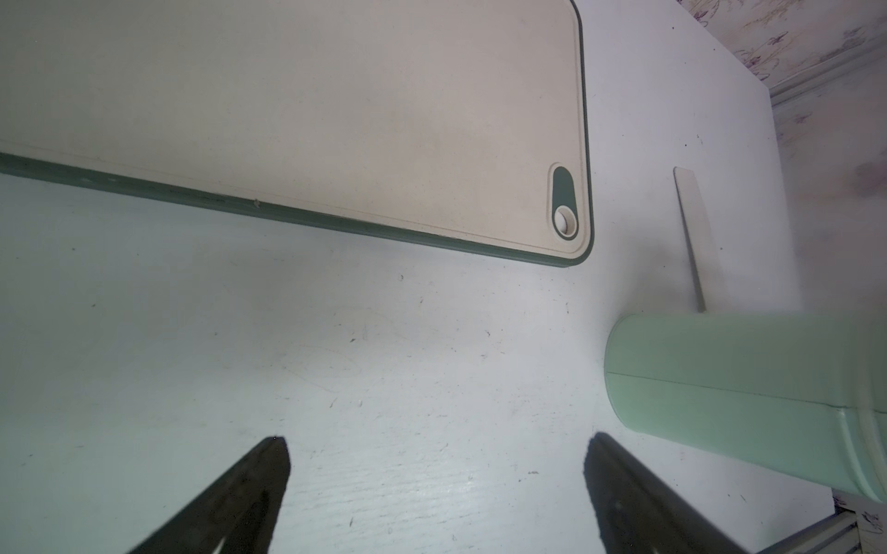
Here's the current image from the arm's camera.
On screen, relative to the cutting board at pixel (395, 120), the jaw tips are lower.
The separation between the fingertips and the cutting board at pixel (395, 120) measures 19.7 cm.
